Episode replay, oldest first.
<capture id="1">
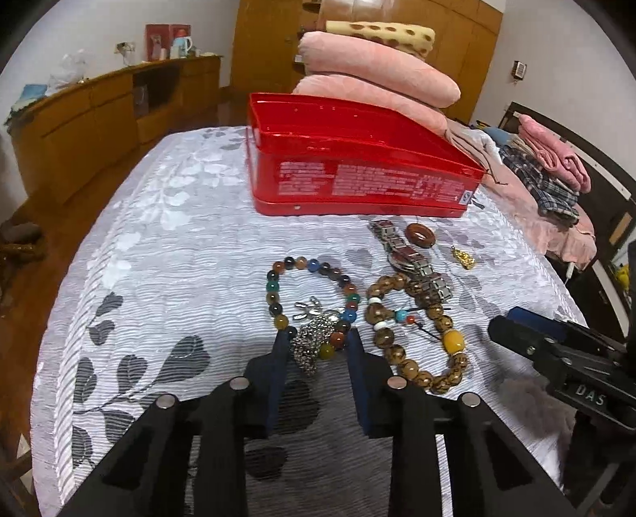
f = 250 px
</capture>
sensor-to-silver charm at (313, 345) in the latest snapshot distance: 12.6cm
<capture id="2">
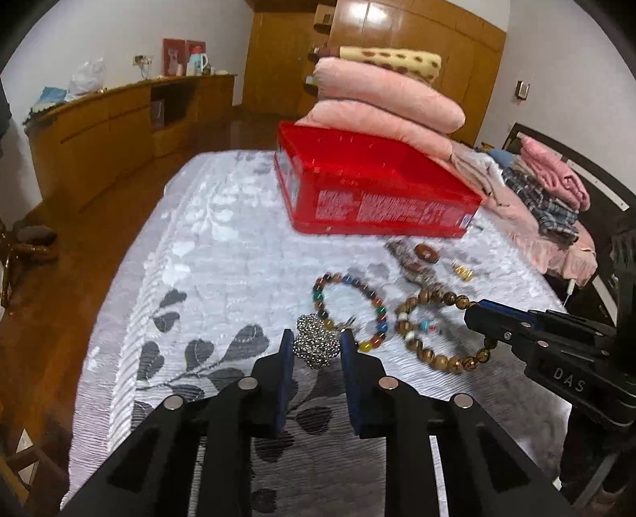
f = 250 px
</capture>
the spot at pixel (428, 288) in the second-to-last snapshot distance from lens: 15.9cm
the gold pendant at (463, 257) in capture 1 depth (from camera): 20.6cm
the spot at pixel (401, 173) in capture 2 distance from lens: 45.8cm
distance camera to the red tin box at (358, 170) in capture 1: 18.8cm
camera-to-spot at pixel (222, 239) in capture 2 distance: 22.0cm
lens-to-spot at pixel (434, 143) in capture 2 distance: 89.8cm
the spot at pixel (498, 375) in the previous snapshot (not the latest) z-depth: 12.6cm
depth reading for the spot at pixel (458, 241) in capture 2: 30.7cm
